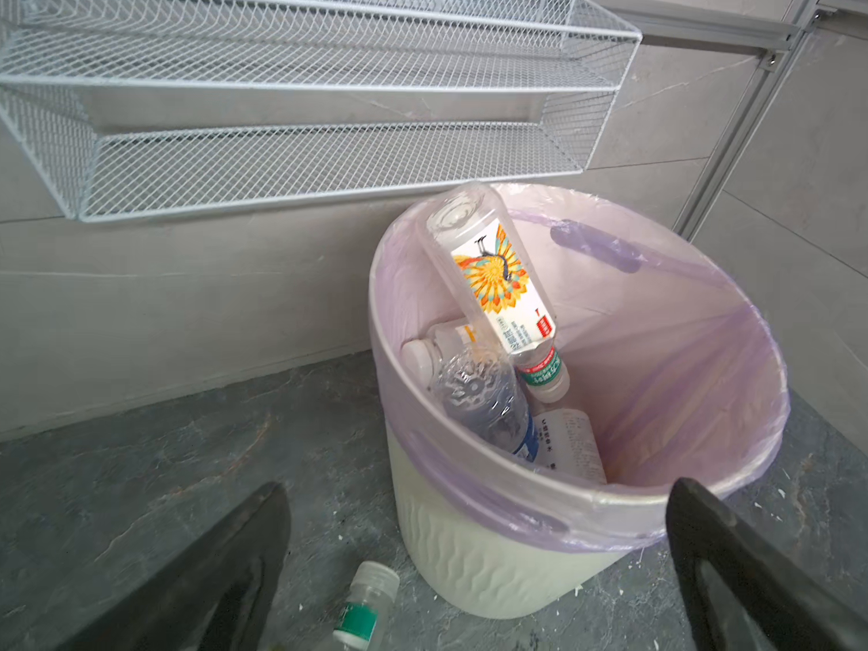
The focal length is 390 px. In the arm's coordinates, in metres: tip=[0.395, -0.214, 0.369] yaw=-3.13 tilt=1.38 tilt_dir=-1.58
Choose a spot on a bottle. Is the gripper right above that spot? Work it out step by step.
Bottle: at (469, 237)
Where the gripper would land: below the image
Error right in the image ≈ 0.000 m
Error up in the image ≈ 0.174 m
Image right, in the arm's axes = (cos(yaw), sin(yaw)) = (cos(-3.13), sin(-3.13)) = (-1.000, -0.012)
Image up, in the arm's axes = (-sin(yaw), cos(yaw)) = (0.012, -1.000)
Move = error right × image right + error up × image up = 0.000 × (-1.000, -0.012) + 0.174 × (0.012, -1.000) = (0.002, -0.174) m
Goal = tip + move = (0.395, -0.214) + (0.002, -0.174) = (0.397, -0.388) m
Distance to move = √(0.002² + (-0.174)²) = 0.174 m
Lined up (within 0.02 m)? 0.174 ≥ 0.02, so no
